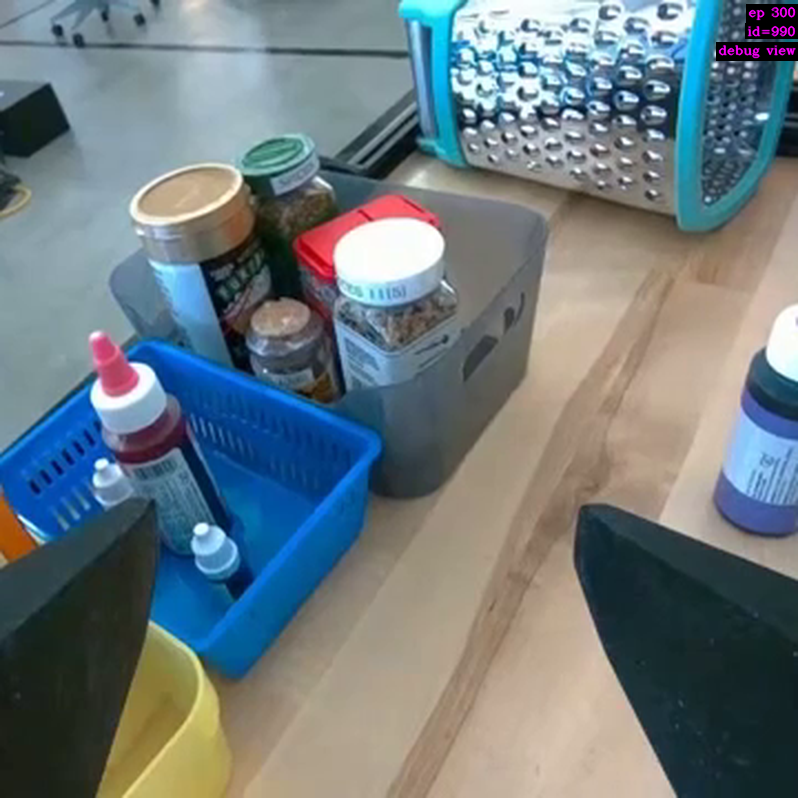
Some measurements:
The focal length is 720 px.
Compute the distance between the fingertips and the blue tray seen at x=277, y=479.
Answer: About 246 mm.
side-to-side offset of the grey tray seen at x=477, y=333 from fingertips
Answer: Right: 62 mm.
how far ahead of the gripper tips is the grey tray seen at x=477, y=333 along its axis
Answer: About 197 mm.
